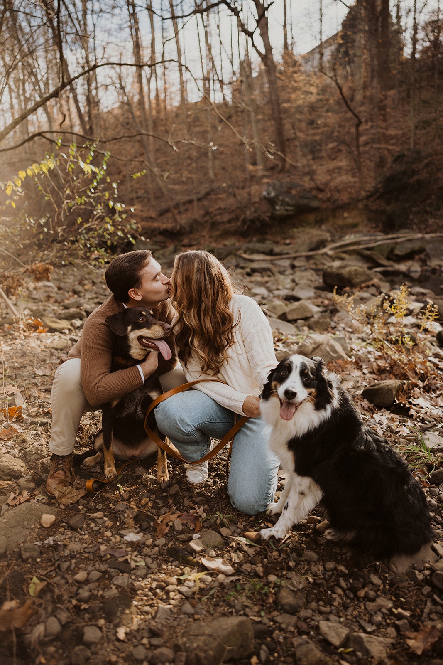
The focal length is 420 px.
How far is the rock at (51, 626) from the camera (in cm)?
195.3
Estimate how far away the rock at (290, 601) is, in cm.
222.7
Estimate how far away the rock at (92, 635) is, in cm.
193.4
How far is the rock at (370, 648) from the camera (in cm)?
196.9
